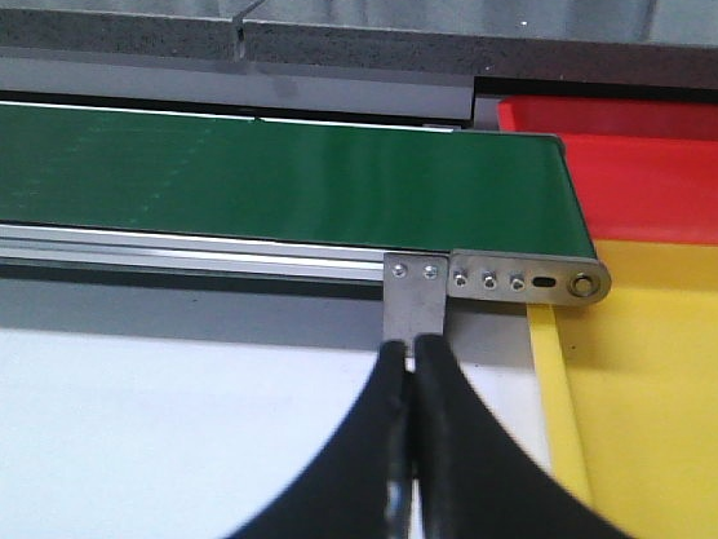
> Of two statements, 'the green conveyor belt at 100,169 is left of the centre' and 'the green conveyor belt at 100,169 is right of the centre', which is true, the first or the second?
The first.
> Should a rope on the green conveyor belt at 100,169 be pulled rightwards to centre it in the frame?
Yes.
